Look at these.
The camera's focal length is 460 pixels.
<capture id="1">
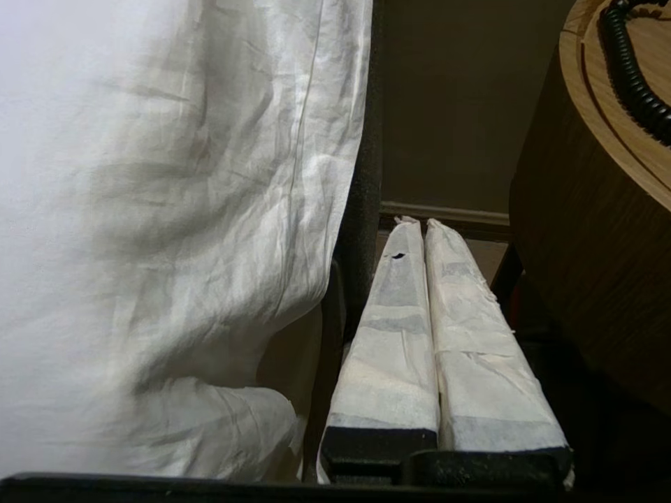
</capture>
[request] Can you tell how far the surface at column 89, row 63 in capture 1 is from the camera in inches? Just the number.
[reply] 7.4
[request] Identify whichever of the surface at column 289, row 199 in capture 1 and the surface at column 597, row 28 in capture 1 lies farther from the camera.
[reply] surface at column 597, row 28 in capture 1
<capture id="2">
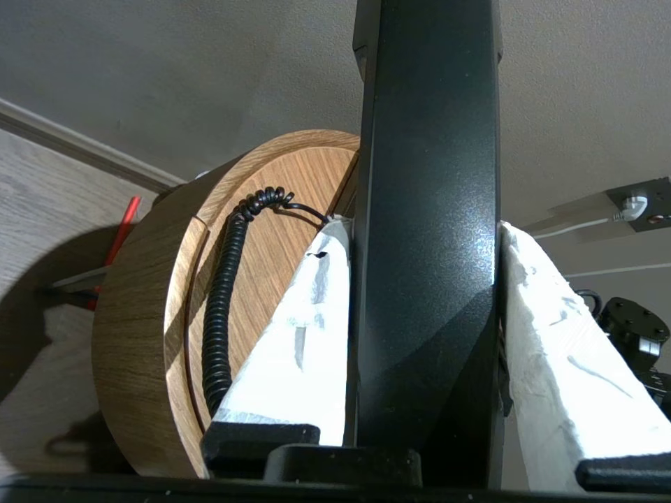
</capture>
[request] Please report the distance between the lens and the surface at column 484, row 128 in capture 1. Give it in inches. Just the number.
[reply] 27.1
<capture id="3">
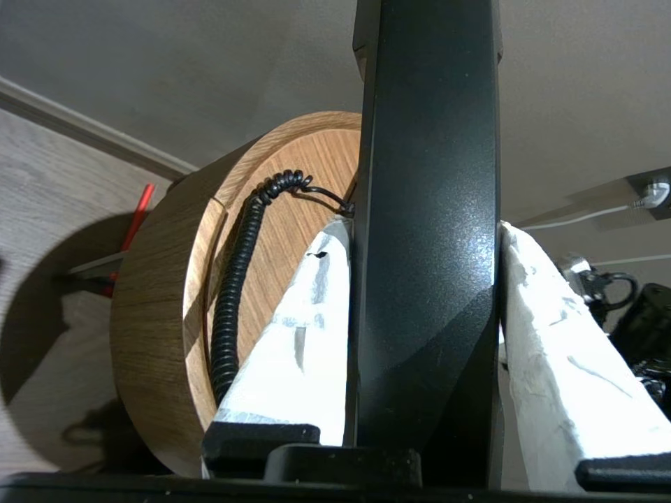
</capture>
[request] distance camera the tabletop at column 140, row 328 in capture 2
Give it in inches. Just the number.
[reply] 13.7
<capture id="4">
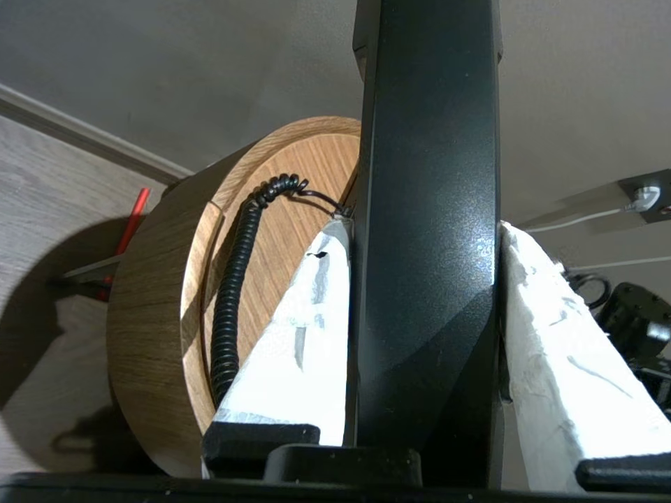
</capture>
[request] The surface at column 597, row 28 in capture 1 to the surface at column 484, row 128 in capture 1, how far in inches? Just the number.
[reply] 15.1
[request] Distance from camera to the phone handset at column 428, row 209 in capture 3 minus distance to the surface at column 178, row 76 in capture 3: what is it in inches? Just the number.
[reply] -20.0
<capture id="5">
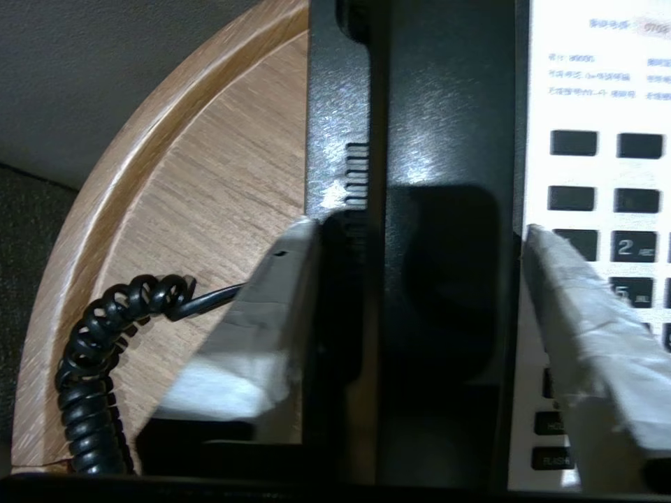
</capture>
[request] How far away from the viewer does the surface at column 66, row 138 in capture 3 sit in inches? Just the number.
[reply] 32.3
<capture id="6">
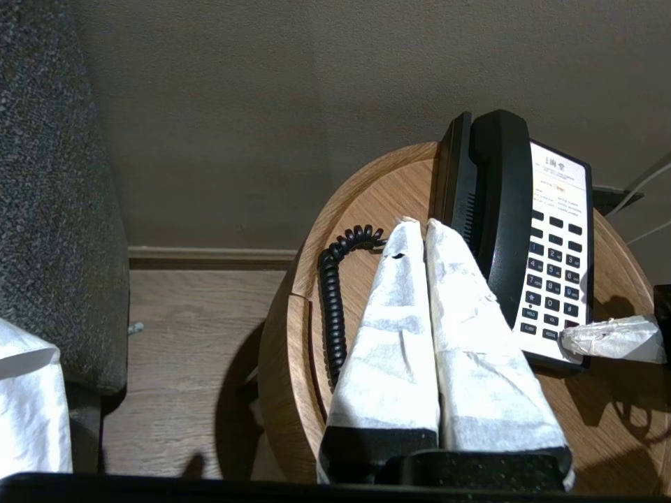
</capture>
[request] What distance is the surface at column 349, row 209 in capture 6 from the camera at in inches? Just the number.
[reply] 15.9
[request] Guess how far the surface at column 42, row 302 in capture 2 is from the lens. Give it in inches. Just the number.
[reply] 31.4
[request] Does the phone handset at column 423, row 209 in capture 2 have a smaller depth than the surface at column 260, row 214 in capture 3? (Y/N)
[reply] Y.
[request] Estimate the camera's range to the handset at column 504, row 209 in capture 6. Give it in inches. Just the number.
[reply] 13.7
